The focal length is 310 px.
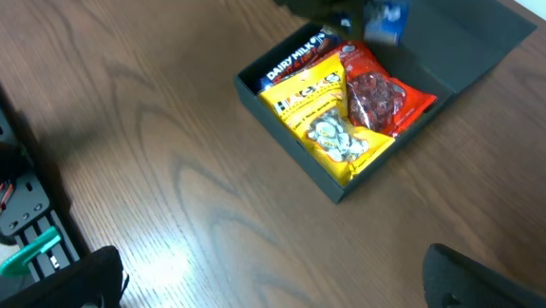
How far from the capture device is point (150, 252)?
40.2 cm

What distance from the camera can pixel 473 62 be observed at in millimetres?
458

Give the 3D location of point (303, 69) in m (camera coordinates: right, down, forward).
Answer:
(0.038, -0.107, 0.394)

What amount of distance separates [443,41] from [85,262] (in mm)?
544

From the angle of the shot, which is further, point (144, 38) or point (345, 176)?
point (144, 38)

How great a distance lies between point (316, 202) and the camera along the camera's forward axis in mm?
410

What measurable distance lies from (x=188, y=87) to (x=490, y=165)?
0.444 m

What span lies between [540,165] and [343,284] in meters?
0.304

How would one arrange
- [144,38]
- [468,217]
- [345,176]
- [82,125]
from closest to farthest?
[345,176]
[468,217]
[82,125]
[144,38]

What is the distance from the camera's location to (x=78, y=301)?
75mm

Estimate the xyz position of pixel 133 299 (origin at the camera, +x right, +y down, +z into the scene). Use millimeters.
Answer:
(-177, 185, 383)

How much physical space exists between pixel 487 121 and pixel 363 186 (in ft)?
0.662

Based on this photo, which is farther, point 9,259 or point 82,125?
point 82,125

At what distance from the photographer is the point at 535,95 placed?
441mm

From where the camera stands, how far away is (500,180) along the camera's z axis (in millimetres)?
404

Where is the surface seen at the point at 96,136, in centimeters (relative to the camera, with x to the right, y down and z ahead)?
(-27.1, -2.7, 46.5)

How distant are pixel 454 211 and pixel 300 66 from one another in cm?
27.1

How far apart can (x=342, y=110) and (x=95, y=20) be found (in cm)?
47.5

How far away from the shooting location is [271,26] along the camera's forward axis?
512mm

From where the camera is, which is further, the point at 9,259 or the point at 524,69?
the point at 524,69

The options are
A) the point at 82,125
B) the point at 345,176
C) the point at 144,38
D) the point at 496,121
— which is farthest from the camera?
the point at 144,38

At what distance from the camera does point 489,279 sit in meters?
0.071

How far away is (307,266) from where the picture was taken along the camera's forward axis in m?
0.384
